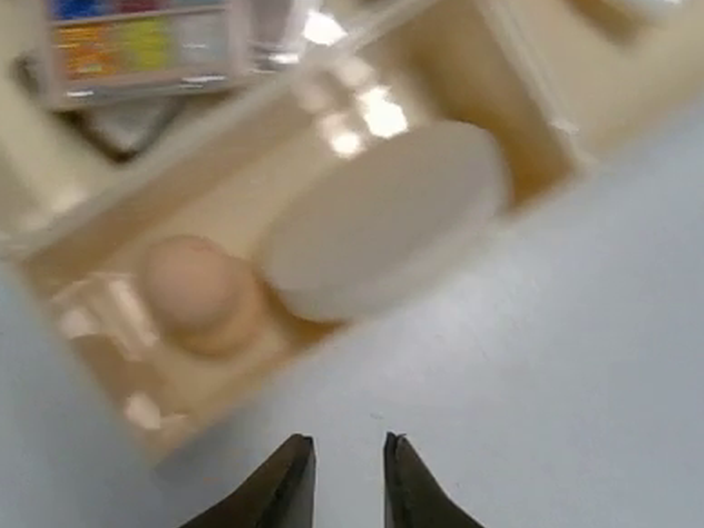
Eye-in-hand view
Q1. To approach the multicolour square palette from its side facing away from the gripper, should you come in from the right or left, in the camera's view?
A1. left

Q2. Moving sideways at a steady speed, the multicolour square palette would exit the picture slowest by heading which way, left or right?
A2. right

